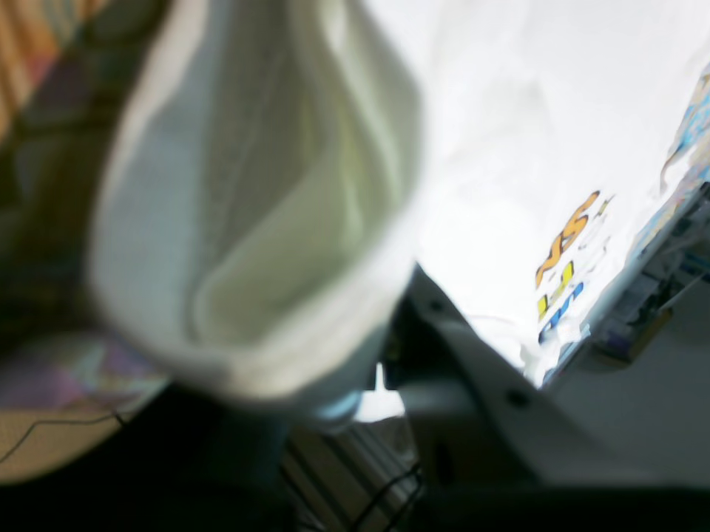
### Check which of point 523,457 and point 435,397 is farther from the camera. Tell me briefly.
point 435,397

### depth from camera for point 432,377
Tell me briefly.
80 millimetres.

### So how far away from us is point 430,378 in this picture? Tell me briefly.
Depth: 81 millimetres.

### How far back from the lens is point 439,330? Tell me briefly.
Somewhere near 80 millimetres.

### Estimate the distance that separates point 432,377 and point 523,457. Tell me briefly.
Around 28 millimetres.

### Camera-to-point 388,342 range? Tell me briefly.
Approximately 98 millimetres.

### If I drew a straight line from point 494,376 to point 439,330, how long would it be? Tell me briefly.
I'd say 15 millimetres.

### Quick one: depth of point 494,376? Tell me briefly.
It's 69 millimetres away.

